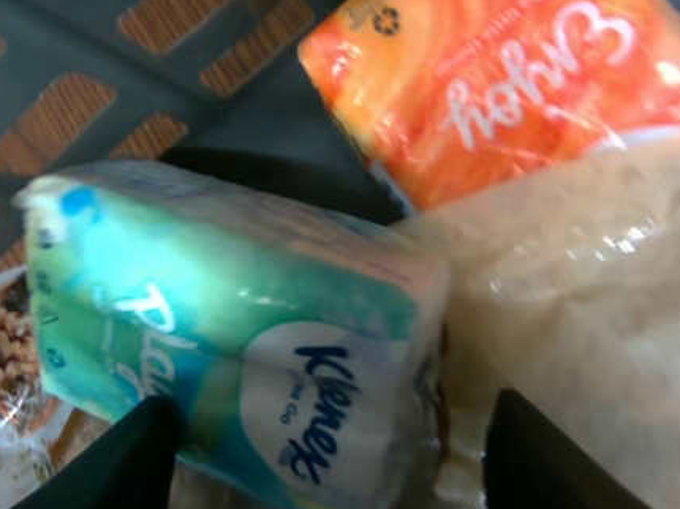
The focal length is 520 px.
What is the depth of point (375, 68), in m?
0.096
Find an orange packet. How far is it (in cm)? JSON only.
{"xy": [498, 65], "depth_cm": 9.0}
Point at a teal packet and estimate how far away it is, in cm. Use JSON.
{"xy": [228, 299], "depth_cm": 7.7}
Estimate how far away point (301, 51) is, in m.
0.100
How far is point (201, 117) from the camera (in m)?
0.115
